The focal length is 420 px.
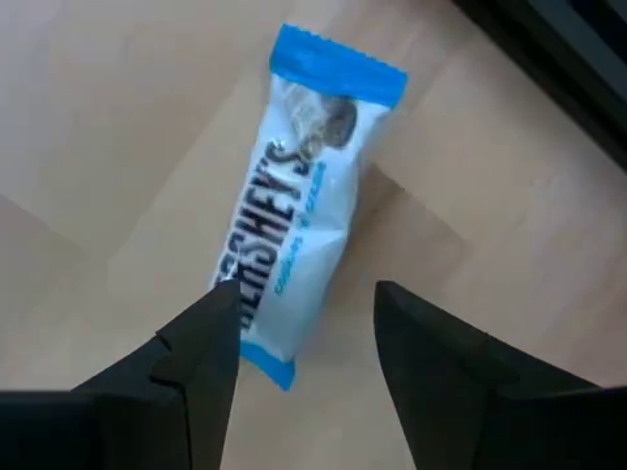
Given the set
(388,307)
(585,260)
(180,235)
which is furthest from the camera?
(585,260)

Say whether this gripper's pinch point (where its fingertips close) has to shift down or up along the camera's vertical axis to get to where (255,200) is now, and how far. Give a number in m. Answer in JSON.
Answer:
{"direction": "up", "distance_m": 0.027}

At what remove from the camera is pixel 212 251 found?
12.3 cm

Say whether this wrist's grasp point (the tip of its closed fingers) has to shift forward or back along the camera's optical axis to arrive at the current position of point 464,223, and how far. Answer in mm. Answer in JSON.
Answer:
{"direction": "forward", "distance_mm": 25}

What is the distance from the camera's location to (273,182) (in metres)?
0.110

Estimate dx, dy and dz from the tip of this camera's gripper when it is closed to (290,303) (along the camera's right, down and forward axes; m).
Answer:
(-0.008, 0.001, 0.005)

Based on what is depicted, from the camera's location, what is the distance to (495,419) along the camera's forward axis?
0.060 m

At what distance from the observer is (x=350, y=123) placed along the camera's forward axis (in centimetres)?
10.6

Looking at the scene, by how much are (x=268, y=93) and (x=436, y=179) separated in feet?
0.183

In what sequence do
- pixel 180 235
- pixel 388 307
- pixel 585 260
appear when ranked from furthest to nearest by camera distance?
pixel 585 260 > pixel 180 235 > pixel 388 307

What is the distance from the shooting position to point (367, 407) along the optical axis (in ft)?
0.472

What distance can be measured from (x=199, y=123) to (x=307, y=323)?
63 millimetres

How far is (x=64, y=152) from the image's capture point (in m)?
0.110

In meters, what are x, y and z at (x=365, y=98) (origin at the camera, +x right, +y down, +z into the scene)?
(0.013, -0.034, 0.106)

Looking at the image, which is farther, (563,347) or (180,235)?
(563,347)

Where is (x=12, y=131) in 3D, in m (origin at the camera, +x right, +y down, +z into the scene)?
(-0.081, -0.028, 0.106)

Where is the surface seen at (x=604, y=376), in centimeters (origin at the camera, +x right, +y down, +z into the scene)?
(10.2, 5.0, 15.7)

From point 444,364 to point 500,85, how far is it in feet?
0.299

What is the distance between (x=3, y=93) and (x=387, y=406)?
0.148 meters

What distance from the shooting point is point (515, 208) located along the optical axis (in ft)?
0.449

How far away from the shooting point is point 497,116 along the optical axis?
129mm

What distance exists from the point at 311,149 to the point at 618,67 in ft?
0.268

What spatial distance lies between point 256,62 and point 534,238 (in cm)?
10.1

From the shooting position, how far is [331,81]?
0.348 feet

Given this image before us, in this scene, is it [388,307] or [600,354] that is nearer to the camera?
[388,307]

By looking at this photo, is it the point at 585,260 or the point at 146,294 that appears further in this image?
the point at 585,260

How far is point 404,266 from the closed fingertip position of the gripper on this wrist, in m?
0.037
